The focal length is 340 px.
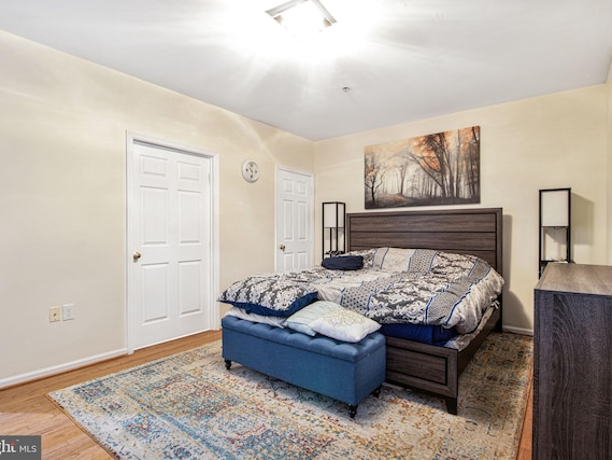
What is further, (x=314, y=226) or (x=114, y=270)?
(x=314, y=226)

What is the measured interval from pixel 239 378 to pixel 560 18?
10.7 ft

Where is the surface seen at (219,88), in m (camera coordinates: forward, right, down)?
(3.26, -0.83, -1.36)

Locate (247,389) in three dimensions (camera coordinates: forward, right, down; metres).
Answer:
(2.33, -0.40, 1.10)

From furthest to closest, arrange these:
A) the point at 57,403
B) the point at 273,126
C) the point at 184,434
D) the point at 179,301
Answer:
the point at 273,126 > the point at 179,301 > the point at 57,403 > the point at 184,434

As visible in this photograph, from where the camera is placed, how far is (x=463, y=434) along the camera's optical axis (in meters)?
1.80

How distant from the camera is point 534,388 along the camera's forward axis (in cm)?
110

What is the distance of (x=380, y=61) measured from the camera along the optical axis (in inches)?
107

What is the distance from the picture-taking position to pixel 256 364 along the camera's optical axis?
2431 millimetres

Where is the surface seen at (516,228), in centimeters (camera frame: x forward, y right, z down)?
(355, 224, -1)

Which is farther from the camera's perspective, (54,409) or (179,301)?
(179,301)

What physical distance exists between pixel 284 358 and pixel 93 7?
2.51 meters

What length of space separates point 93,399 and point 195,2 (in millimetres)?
2561

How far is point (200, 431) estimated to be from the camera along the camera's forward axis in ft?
6.09

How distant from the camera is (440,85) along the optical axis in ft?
10.4

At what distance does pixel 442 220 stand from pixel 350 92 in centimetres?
177

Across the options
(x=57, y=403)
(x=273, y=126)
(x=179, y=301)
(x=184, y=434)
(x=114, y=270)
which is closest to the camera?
(x=184, y=434)

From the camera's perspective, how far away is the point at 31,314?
8.24 feet

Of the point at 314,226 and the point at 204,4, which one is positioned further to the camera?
the point at 314,226

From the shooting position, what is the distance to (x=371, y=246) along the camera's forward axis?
4.41m

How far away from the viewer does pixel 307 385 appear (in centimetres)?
213

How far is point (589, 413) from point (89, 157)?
3.40 m

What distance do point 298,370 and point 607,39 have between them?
3153mm
